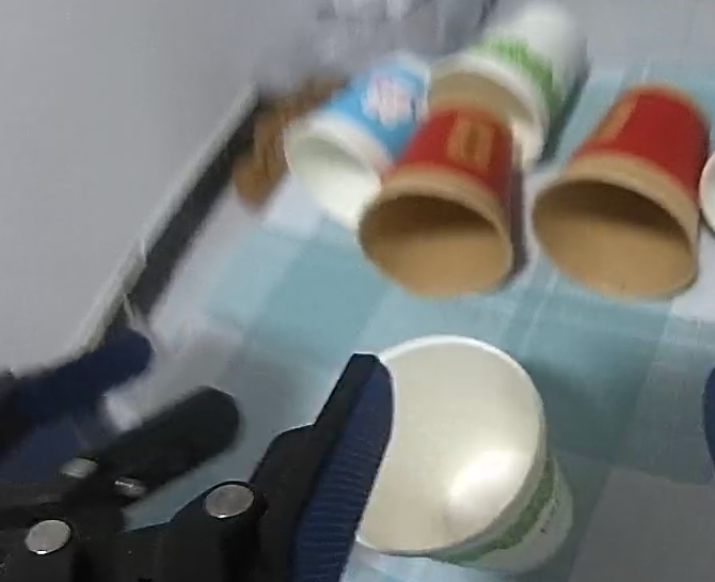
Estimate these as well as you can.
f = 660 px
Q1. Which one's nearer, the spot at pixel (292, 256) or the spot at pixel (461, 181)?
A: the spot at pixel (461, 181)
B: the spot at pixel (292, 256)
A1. A

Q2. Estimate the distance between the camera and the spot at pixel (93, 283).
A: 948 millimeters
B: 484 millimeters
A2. A

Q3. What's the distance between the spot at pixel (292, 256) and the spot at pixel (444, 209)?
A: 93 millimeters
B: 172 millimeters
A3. A

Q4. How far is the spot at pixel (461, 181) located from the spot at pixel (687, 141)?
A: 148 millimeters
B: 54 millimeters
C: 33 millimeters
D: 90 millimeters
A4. D

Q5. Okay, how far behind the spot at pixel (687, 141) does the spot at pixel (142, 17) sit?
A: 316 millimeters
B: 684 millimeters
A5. B

